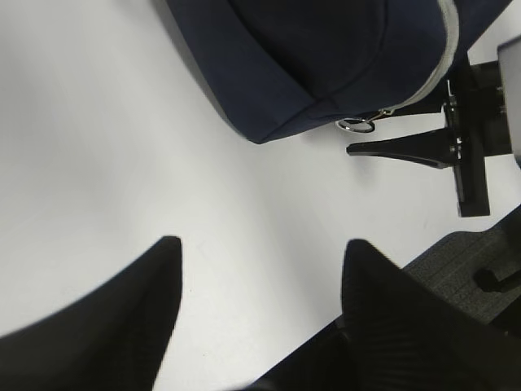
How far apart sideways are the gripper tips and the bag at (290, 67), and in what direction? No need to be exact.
Right 13 millimetres
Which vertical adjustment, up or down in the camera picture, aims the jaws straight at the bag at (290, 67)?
Up
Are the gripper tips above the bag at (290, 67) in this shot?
No
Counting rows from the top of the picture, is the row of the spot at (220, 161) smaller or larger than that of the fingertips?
Smaller
